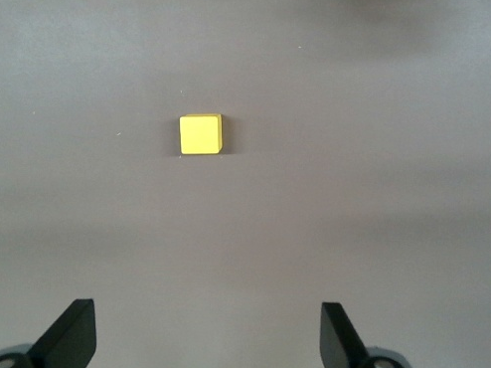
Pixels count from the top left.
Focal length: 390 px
Relative to the claw's center line in the wrist camera, how far up or down is the block in centimetres? A rough figure will do. -> 7 centimeters up
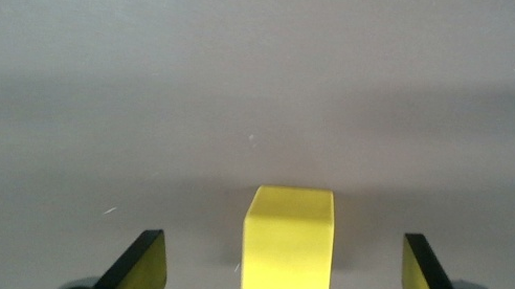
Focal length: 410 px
Relative to the claw's center line in the wrist camera, how far up or down is the block in centimetres? A rough figure will do. -> 3 centimeters down
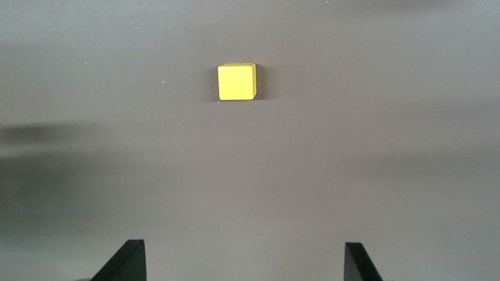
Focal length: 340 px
Relative to the claw's center line in the wrist camera, how far up or down is the yellow block in centimetres? A rough figure will do. -> 9 centimeters up
